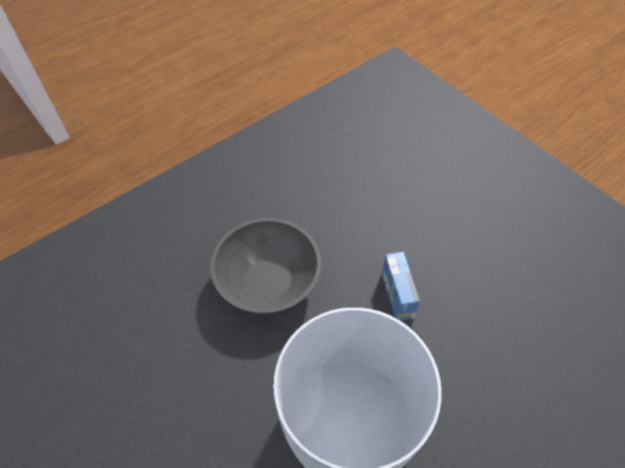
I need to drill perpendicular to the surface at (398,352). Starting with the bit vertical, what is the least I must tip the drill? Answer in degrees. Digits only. 87
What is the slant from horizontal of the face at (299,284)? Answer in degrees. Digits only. 43
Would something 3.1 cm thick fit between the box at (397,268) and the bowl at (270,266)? Yes
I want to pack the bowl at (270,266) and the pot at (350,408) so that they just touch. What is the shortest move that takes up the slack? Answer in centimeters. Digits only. 5.0
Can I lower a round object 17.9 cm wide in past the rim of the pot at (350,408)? No
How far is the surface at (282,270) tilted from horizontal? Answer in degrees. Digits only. 1
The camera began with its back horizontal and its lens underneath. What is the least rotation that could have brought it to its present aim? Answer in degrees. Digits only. 34
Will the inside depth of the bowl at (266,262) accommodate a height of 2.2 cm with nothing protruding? Yes
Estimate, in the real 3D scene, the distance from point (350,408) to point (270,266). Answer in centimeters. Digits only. 16.4
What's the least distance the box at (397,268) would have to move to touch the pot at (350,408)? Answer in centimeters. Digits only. 4.9
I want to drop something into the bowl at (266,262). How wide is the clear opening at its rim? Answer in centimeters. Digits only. 9.9
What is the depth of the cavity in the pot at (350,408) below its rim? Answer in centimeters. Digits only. 9.5
